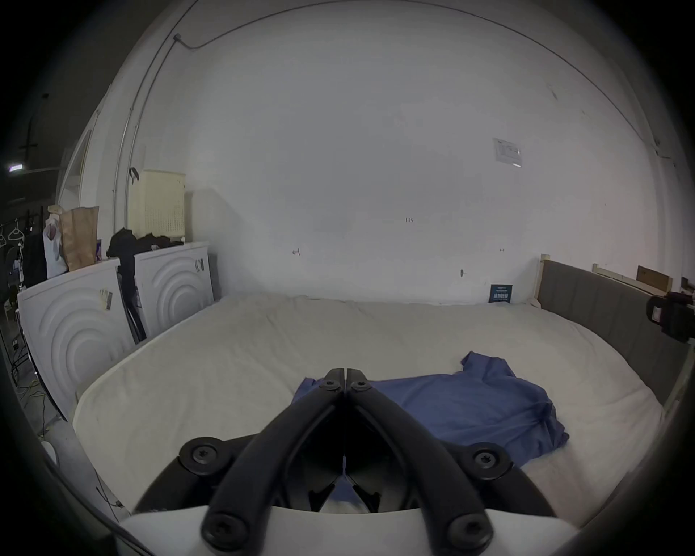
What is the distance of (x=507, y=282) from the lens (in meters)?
1.066

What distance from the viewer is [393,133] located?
0.961 meters

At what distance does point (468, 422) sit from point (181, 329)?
1021 mm

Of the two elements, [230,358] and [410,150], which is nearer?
[230,358]

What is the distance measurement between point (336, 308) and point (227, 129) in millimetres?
1448

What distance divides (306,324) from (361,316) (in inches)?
9.76

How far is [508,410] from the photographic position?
0.335 m

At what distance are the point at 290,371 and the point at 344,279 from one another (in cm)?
72.6

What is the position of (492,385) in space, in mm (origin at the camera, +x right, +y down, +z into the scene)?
(399, 294, 429)

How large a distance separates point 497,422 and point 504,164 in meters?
1.342

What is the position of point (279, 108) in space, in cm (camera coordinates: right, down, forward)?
(-44.0, -110.3, 98.0)

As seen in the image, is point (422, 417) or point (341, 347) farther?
point (341, 347)

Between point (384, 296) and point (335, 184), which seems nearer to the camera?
point (335, 184)

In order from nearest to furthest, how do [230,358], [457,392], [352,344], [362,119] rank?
[457,392] < [230,358] < [352,344] < [362,119]

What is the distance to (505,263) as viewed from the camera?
1.044 m

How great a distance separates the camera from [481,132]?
875mm

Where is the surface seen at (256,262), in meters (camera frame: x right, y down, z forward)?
(-0.587, -0.107, 1.241)

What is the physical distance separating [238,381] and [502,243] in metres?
1.442

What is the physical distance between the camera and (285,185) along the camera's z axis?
1106 millimetres

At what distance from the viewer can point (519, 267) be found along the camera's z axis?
103.2 cm

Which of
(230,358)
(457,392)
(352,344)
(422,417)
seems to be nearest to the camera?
(422,417)

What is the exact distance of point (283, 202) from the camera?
3.716 ft

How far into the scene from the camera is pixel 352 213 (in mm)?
1101
